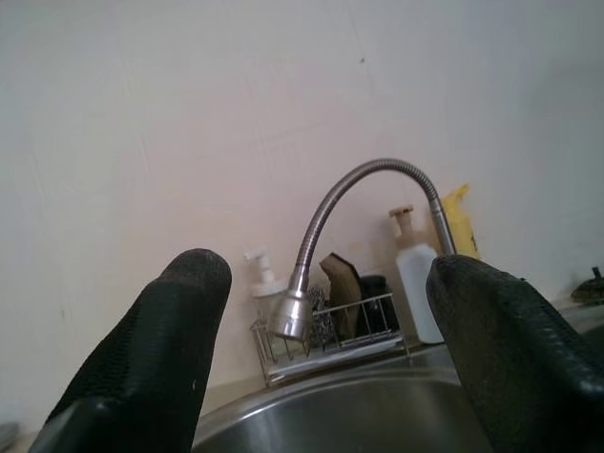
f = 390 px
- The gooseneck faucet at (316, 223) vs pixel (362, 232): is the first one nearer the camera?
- yes
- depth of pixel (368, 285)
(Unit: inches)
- About 22.2 in.
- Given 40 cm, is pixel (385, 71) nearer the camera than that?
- no
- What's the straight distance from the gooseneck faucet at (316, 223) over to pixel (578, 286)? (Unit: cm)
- Somewhere around 44.4 cm.
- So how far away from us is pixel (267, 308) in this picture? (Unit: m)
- About 0.569 m.
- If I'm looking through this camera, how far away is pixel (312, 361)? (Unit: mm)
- 535 mm.
